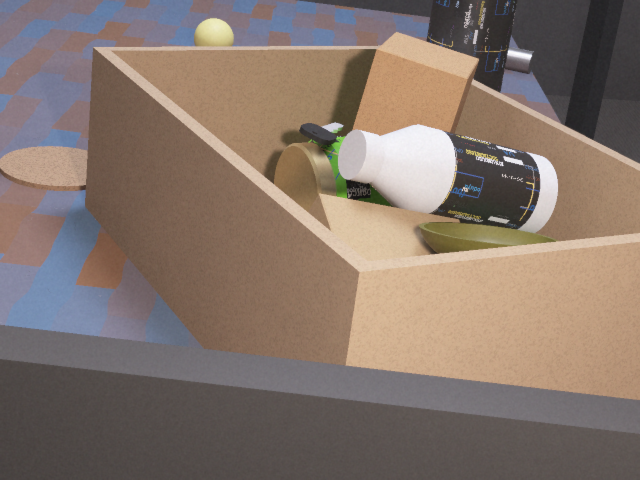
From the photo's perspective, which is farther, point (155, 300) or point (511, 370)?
point (155, 300)

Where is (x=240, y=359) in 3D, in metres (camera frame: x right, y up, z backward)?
(-0.023, -0.035, -0.353)

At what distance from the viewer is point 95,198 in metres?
0.865

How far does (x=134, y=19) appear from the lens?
144.9cm

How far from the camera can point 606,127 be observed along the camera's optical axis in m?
4.132

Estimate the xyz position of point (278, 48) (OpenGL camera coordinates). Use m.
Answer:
(-0.031, 0.144, -0.904)

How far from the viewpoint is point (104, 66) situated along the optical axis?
2.704ft

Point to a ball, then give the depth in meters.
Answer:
(213, 34), 1.296 meters

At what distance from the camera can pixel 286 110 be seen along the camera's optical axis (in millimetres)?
925

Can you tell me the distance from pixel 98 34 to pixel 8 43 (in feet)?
0.385

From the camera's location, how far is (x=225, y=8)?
5.141 feet

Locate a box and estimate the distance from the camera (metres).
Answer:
(414, 87), 0.780 metres

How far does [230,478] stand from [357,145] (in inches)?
15.10

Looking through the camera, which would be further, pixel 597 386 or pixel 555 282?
pixel 597 386

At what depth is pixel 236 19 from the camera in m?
1.516

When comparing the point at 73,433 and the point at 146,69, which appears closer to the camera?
the point at 73,433

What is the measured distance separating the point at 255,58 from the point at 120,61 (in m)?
0.118

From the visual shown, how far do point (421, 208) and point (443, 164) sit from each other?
3.1cm

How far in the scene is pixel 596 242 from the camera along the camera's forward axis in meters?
0.611
